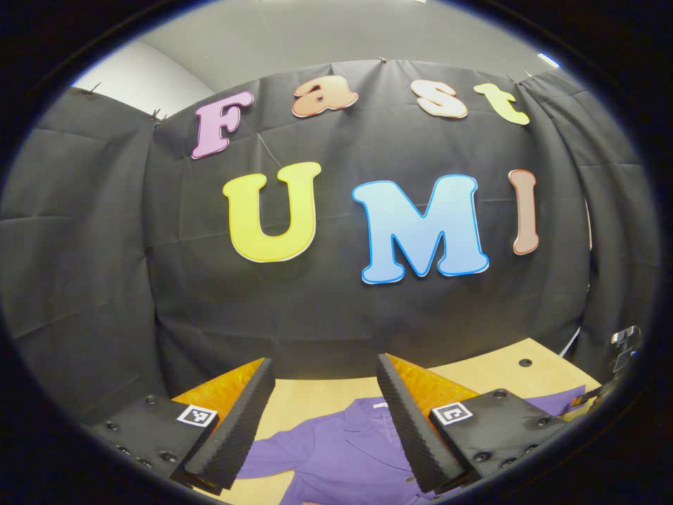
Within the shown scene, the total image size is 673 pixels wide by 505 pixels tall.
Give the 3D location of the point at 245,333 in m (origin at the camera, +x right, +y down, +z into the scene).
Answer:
(-0.334, 0.338, 0.724)

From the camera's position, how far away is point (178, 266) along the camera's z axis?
29.93 inches

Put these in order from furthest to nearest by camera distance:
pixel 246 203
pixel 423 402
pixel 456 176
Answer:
pixel 246 203 > pixel 456 176 > pixel 423 402

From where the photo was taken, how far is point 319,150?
2.269ft

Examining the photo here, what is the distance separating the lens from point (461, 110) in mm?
579

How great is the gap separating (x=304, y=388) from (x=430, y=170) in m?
0.93

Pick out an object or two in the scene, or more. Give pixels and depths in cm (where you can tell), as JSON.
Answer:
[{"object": "light wooden table", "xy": [327, 393], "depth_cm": 61.0}, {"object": "purple garment", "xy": [334, 449]}]

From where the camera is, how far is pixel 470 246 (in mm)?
613

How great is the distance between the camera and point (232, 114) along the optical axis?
2.430 feet

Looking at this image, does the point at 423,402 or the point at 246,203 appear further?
the point at 246,203

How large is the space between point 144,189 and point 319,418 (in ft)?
4.37

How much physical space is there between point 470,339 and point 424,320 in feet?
0.76

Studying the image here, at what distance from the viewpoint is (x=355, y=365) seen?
0.69 m

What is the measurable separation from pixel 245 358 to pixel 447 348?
75.5 centimetres

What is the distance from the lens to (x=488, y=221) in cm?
60.8

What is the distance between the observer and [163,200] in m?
0.77

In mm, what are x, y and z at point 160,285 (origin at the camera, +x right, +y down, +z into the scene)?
(-798, 167, 775)

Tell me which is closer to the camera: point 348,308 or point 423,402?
point 423,402
